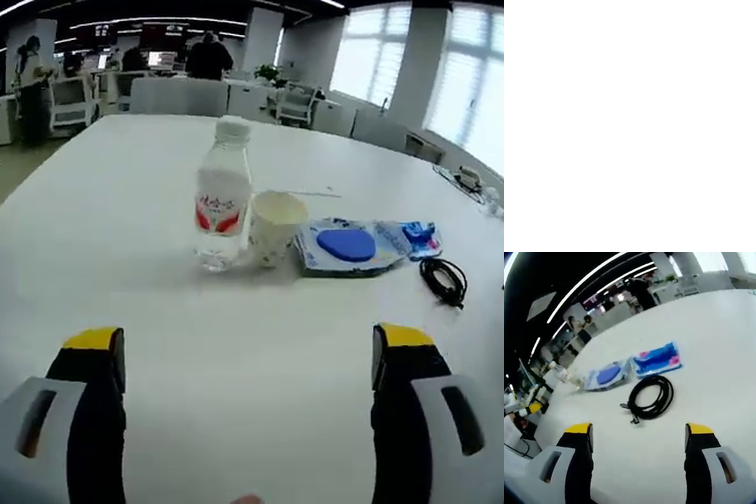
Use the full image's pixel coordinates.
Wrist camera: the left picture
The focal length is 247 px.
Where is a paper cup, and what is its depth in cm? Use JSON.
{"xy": [274, 224], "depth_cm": 27.5}
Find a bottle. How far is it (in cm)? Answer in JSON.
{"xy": [221, 199], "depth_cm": 23.5}
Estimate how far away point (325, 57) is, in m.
4.044
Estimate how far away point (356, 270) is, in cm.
31.9
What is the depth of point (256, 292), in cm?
27.8
